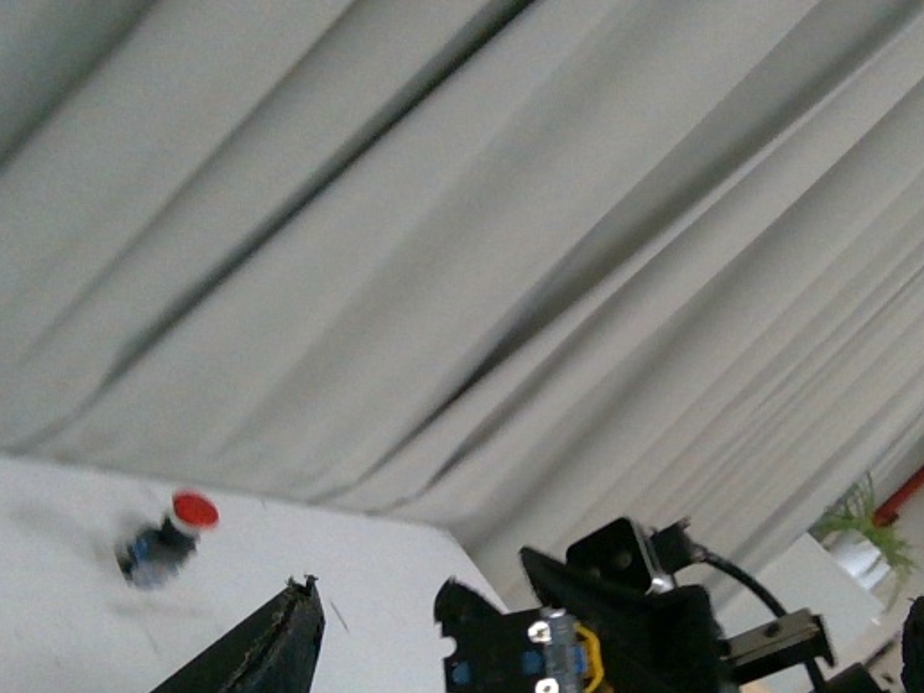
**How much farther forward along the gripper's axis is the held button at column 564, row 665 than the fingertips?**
8 cm

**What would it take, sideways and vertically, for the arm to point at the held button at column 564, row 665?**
Left by 0 cm / down by 10 cm

